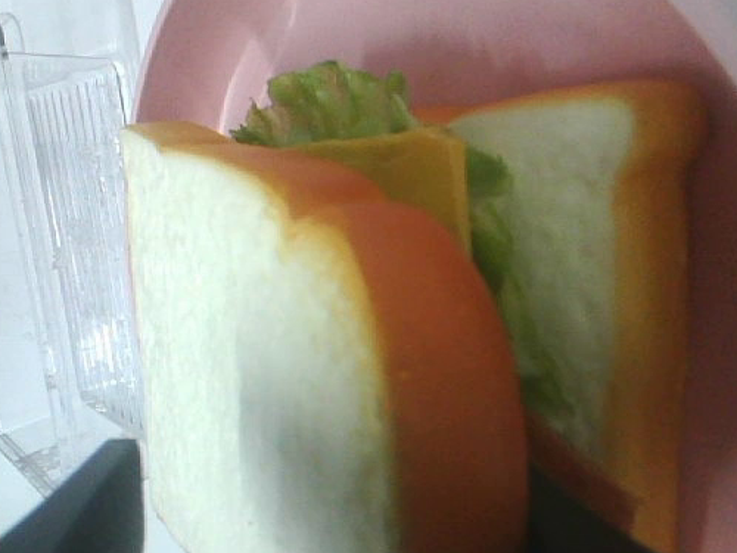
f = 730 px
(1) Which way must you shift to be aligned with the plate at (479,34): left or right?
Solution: Right.
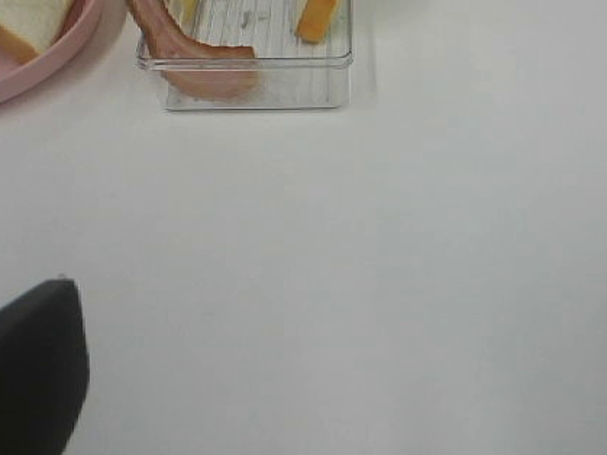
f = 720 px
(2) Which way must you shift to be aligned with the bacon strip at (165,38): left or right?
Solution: Left.
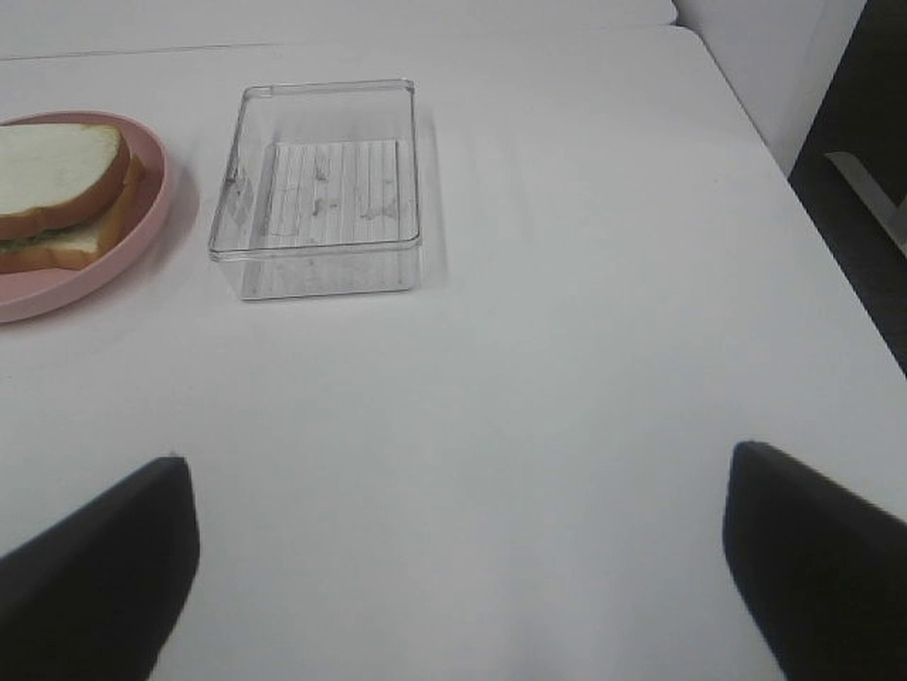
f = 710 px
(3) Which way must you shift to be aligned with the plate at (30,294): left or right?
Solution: Left.
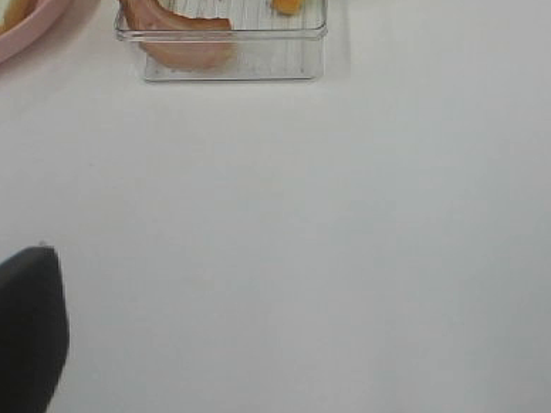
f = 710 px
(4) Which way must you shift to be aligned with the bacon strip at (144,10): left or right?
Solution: Left.
